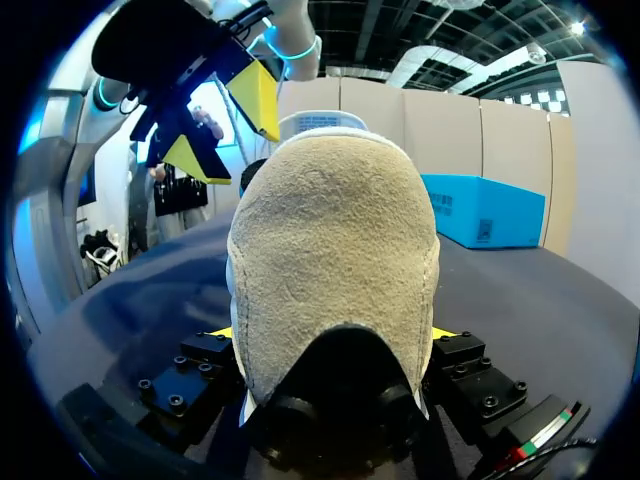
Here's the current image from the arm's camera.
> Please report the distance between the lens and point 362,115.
Close to 1634 mm.
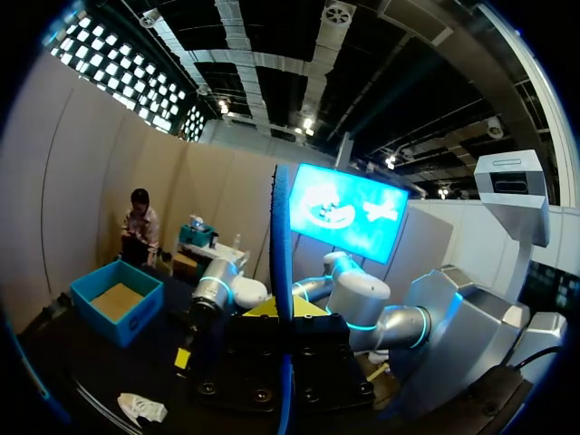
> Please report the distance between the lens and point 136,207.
Close to 1416 mm.
